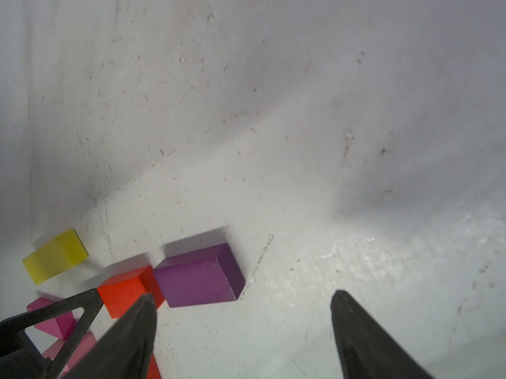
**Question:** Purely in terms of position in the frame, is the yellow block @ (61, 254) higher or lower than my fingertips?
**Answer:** Higher

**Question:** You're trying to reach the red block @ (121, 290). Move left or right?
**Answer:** Left

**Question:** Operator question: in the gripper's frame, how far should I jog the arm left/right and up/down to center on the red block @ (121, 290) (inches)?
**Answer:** Left by 4 in; down by 3 in

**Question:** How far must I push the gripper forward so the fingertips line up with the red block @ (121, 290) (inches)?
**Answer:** 3 in

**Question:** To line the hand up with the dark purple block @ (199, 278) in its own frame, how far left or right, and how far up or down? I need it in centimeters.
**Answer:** Left by 3 cm; down by 4 cm

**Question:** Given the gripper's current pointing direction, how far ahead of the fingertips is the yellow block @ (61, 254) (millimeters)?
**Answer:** 97 mm

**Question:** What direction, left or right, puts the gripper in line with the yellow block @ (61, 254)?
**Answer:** Left

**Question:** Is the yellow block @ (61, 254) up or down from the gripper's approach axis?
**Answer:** Down

